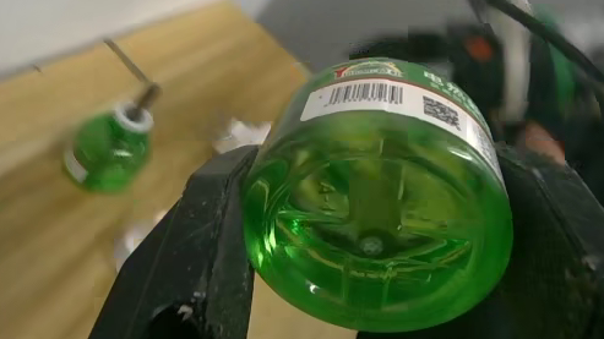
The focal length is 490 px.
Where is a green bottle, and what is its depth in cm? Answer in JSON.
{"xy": [377, 196], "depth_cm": 7.8}
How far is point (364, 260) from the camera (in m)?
0.084
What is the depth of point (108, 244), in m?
0.274
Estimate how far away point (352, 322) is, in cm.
8.5
